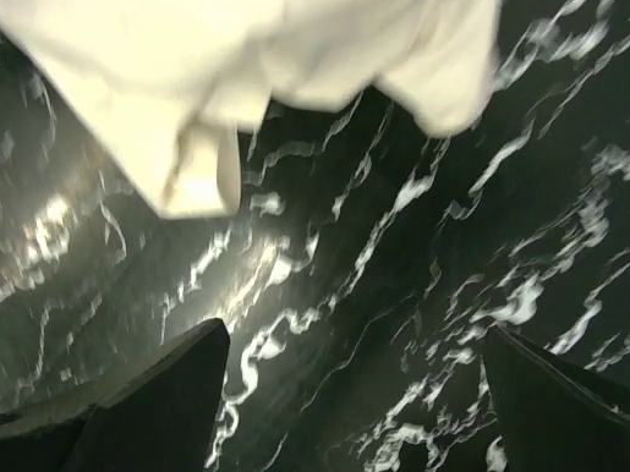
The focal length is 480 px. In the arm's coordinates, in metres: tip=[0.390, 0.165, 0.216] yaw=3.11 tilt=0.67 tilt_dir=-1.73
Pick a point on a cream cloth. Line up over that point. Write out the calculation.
Cream cloth: pixel (169, 61)
Spot straight below the gripper: (323, 241)
Offset right in the image ≈ -0.076 m
Offset up in the image ≈ 0.102 m
Image right, in the arm's axes = (cos(yaw), sin(yaw)) = (cos(3.11), sin(3.11)) = (-1.000, 0.032)
Image up, in the arm's axes = (-sin(yaw), cos(yaw)) = (-0.032, -1.000)
Move = offset right × image right + offset up × image up = -0.076 × (-1.000, 0.032) + 0.102 × (-0.032, -1.000) = (0.073, -0.104) m
Goal = tip + move = (0.390, 0.165) + (0.073, -0.104) = (0.463, 0.061) m
Distance to move = √(0.073² + (-0.104)²) = 0.127 m
Lined up to begin with (within 0.02 m)? 0.127 ≥ 0.02, so no
